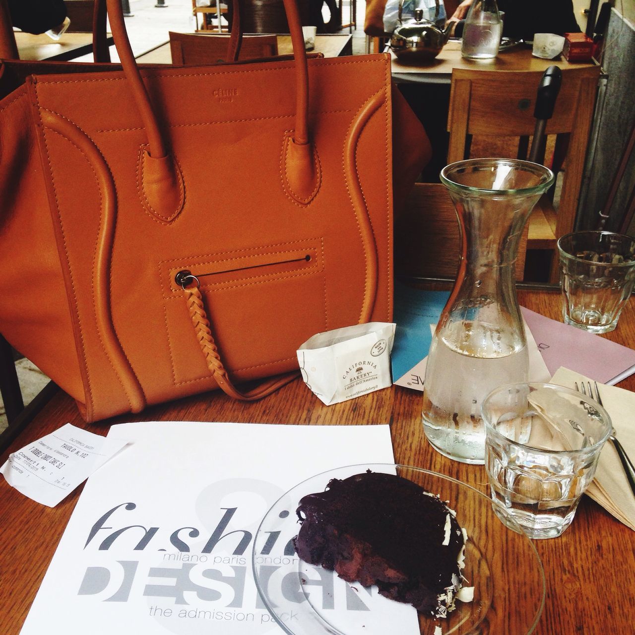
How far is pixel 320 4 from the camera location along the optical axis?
5297 mm

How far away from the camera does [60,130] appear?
1.97 ft

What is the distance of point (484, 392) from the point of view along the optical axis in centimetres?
60

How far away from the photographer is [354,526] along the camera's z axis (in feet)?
1.63

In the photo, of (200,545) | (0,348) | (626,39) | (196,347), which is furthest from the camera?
(626,39)

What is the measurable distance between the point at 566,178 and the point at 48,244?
5.12 ft

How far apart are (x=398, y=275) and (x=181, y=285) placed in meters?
0.44

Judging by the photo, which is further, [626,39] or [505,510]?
[626,39]

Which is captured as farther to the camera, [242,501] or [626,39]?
[626,39]

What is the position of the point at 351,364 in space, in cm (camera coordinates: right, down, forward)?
(4, 6, 71)

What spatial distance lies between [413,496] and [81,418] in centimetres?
41

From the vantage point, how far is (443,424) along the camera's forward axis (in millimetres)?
632

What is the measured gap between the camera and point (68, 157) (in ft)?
2.00

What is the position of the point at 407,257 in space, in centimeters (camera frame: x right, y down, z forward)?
(16, -11, 106)

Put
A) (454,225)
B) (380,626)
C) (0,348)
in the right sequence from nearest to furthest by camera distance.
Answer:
(380,626) < (0,348) < (454,225)

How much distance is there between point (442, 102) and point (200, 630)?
2.42 m

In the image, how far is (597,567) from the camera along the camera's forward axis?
508 mm

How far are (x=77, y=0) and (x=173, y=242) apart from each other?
3.63 metres

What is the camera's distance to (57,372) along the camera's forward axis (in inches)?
27.1

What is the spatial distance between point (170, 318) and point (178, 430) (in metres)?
0.13

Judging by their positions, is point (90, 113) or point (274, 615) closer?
point (274, 615)

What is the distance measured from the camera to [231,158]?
67 centimetres

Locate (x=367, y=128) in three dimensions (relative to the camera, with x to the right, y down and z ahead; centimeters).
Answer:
(6, -23, 73)
